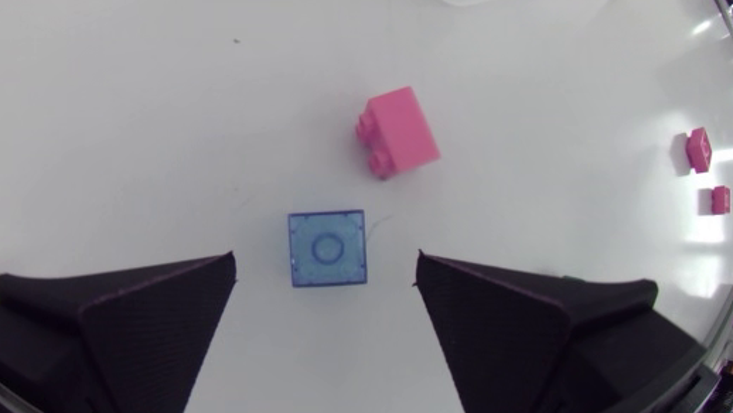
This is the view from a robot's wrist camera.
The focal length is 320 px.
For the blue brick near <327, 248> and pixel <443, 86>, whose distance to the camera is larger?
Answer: Pixel <443, 86>
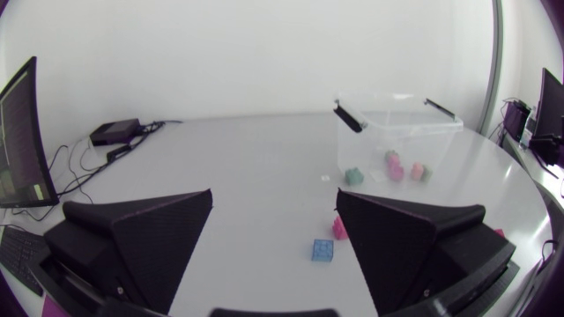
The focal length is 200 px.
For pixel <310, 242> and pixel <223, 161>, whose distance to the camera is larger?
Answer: Pixel <223, 161>
